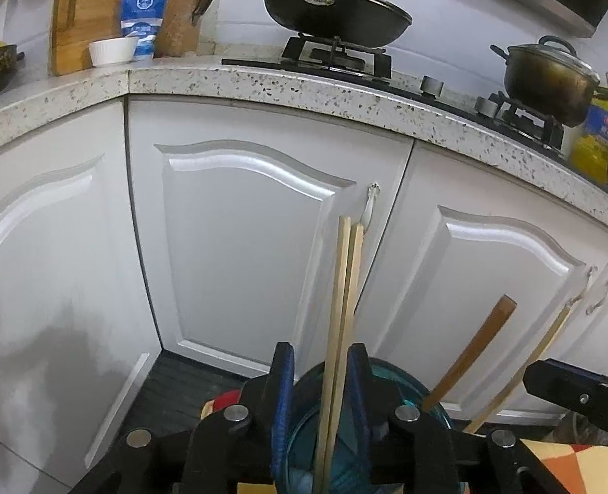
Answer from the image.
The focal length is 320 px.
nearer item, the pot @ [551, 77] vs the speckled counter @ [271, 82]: speckled counter
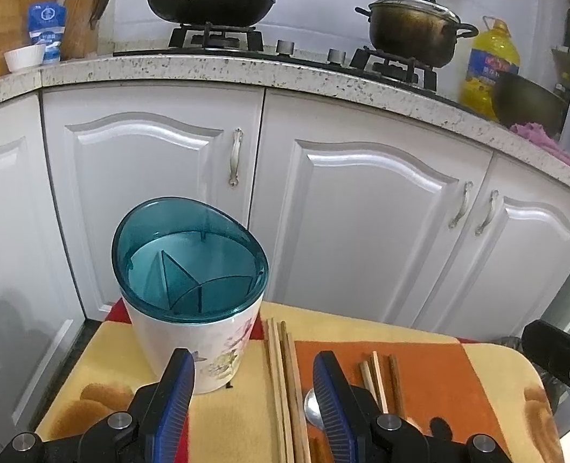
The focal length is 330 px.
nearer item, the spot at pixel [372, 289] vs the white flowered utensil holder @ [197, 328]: white flowered utensil holder @ [197, 328]
